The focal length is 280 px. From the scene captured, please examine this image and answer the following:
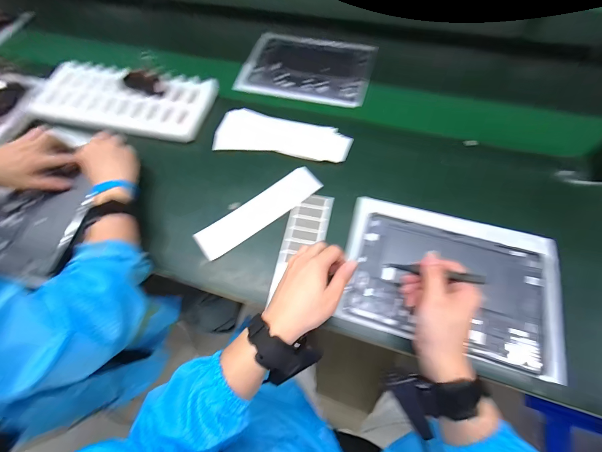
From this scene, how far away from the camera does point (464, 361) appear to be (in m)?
0.298

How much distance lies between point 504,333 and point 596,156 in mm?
324

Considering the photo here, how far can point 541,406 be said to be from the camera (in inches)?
32.49

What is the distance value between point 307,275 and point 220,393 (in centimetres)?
15.4

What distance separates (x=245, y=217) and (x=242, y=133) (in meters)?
0.187

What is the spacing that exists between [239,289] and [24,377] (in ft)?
0.794

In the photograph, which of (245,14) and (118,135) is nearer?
(118,135)

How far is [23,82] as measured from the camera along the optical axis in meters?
0.585

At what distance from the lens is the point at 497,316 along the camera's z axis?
38.8 cm

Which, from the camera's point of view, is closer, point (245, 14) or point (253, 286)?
point (253, 286)

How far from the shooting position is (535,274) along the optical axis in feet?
1.301

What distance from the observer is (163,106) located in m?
0.561

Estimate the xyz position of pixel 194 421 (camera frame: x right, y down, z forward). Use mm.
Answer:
(-107, 197, 280)

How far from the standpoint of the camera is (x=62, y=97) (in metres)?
0.587

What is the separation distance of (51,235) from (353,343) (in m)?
0.877

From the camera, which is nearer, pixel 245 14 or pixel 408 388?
pixel 408 388

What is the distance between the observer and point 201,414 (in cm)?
28.5

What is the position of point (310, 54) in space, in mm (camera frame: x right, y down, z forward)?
(23, -411, 663)

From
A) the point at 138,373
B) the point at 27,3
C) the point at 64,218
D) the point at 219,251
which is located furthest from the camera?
the point at 27,3

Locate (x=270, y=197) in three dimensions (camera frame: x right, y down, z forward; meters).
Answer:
(-0.053, -0.050, 0.482)

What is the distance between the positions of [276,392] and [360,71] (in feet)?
2.278

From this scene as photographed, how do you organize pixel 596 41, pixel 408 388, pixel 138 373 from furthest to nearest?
pixel 596 41 > pixel 138 373 > pixel 408 388

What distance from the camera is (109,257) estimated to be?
0.367 m
